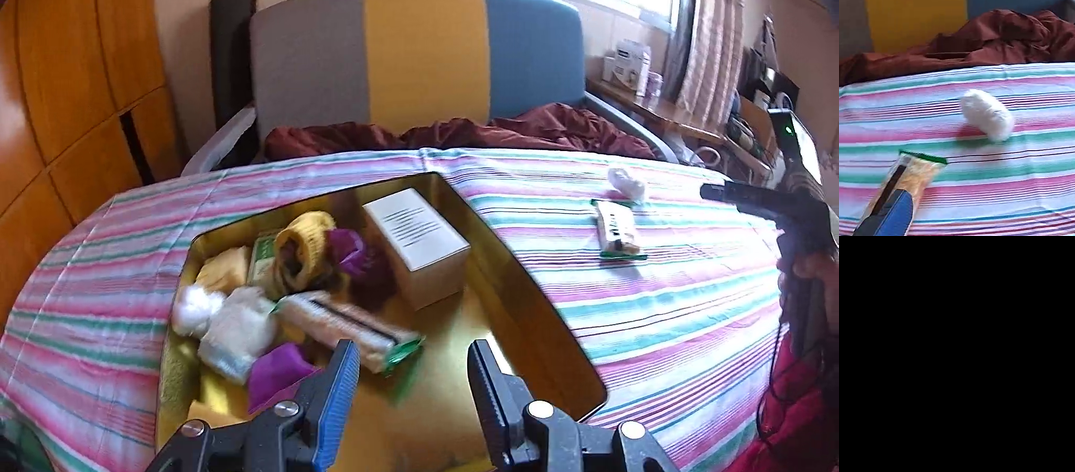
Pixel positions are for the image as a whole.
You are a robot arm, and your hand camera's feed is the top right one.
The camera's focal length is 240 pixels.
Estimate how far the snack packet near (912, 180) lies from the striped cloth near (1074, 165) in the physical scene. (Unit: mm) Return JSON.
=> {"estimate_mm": 185}
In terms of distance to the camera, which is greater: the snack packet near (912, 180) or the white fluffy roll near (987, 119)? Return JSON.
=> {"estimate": "white fluffy roll"}
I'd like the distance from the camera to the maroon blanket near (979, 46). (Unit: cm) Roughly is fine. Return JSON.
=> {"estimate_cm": 53}
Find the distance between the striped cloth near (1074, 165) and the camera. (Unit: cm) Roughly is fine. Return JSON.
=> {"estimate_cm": 26}
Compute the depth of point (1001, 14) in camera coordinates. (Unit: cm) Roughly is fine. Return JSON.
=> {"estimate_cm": 56}
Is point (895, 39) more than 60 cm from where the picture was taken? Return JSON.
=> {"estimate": true}
